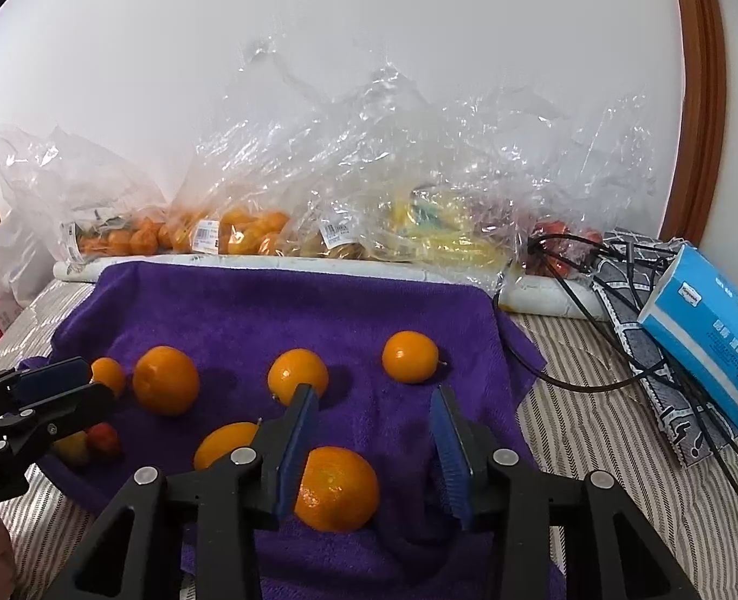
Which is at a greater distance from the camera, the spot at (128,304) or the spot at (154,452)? The spot at (128,304) is the farther one.
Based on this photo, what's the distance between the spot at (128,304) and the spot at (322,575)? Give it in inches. It's about 11.0 in.
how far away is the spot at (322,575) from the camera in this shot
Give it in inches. About 4.2 in from the camera.
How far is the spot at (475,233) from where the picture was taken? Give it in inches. Roughly 10.0 in from the viewpoint.
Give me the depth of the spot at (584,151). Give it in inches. Estimated at 10.7 in.
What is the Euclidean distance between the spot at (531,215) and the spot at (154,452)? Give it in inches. 12.8 in or so.
